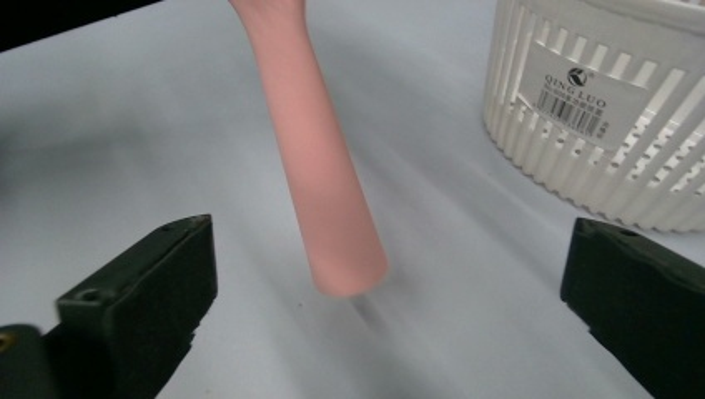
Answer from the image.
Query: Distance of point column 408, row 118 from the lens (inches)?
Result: Its depth is about 9.4 in.
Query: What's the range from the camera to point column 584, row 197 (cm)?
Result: Maybe 17.5 cm.
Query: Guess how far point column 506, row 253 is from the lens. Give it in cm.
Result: 17.2 cm, roughly.
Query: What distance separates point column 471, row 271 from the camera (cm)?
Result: Approximately 16.9 cm.
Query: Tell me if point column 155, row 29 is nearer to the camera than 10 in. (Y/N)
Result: N
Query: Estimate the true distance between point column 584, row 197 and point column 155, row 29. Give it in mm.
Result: I get 406 mm.
